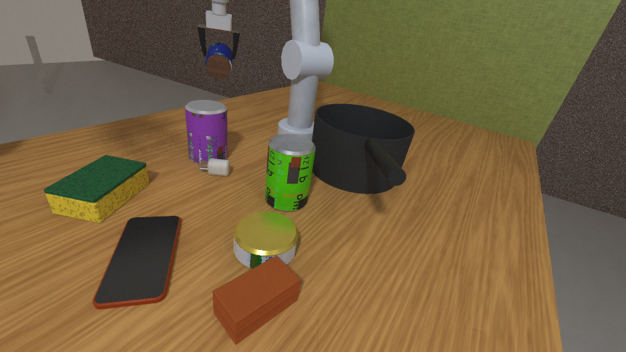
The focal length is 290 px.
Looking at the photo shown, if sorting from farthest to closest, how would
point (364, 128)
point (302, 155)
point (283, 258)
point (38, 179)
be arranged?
point (364, 128) → point (38, 179) → point (302, 155) → point (283, 258)

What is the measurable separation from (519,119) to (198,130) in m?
1.033

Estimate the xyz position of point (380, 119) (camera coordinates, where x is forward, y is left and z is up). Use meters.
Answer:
(0.669, -0.155, 0.129)

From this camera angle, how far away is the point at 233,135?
2.329ft

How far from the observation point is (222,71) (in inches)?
40.04

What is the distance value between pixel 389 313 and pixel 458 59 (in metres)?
0.992

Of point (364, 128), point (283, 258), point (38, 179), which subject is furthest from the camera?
point (364, 128)

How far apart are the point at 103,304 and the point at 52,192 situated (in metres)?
0.189

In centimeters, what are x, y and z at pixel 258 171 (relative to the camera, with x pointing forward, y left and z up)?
(57.9, 10.7, 0.9)

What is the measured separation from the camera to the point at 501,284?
1.334 ft

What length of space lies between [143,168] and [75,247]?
0.150 m

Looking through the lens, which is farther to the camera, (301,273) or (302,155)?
(302,155)

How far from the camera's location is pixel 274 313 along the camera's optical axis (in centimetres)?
31.4

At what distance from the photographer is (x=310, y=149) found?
0.440 m

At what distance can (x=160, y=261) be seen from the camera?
0.350 m

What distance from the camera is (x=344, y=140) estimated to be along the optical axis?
51.5 cm

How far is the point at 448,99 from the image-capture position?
109.5 cm

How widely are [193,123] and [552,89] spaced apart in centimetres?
106.6

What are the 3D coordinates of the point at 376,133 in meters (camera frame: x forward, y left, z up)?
(0.686, -0.148, 0.101)

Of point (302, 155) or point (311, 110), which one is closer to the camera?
point (302, 155)

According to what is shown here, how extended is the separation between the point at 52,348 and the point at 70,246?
0.135 m

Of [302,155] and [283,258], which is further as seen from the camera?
[302,155]

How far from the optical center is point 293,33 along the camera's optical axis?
24.88 inches
